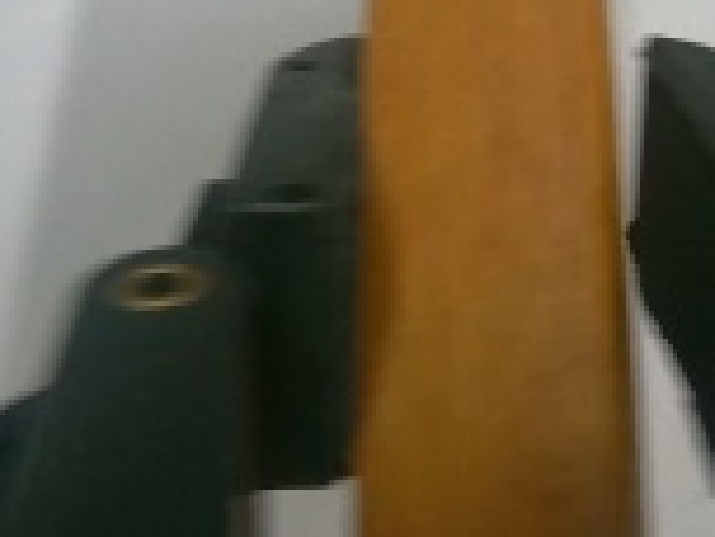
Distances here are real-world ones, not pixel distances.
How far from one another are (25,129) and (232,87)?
0.133 feet

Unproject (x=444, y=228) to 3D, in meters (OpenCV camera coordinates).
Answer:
(0.008, -0.004, 0.092)

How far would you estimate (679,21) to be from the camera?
229 millimetres

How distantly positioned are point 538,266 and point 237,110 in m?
0.128

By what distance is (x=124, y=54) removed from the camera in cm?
20.8

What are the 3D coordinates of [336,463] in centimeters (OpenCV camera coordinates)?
(-0.2, 1.7, 9.1)

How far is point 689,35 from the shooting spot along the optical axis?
22.9cm

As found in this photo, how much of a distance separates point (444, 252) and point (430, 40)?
0.072 ft

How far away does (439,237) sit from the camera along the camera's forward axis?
0.092 m

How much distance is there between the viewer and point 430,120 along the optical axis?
9.6cm

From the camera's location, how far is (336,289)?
0.084 m

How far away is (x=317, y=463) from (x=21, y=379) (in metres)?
0.109

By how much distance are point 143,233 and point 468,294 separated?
11.8 centimetres

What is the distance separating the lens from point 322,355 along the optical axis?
0.282ft

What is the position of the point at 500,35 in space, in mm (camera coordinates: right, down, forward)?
(14, -23, 98)

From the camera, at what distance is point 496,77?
0.096 metres

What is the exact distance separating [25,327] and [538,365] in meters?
0.126

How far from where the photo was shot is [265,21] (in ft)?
0.704
